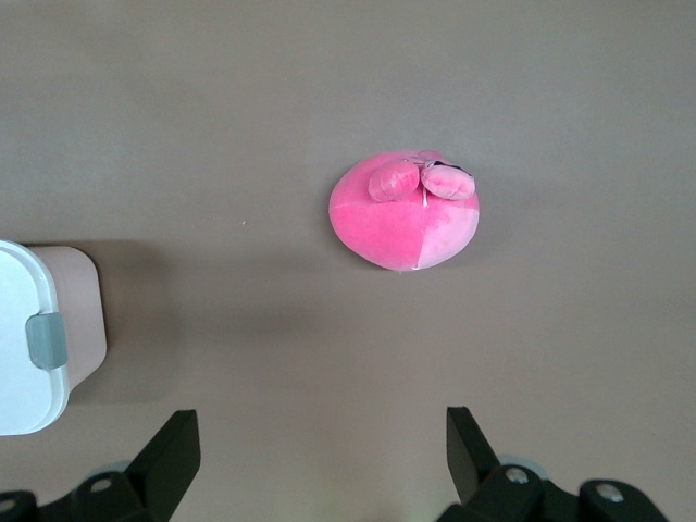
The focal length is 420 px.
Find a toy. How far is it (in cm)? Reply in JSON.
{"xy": [405, 206], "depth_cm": 45.1}
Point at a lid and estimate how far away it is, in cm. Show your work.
Location: (35, 386)
Edges: (34, 255), (34, 431)
Size in pixels = 431 - 255 = 176 px
Real size ≈ 21.5 cm
Distance from the camera = focal length · real size / size in pixels = 420 · 21.5 / 176 = 51.3 cm
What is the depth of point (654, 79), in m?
0.568
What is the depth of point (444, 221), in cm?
46.5
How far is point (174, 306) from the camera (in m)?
0.631
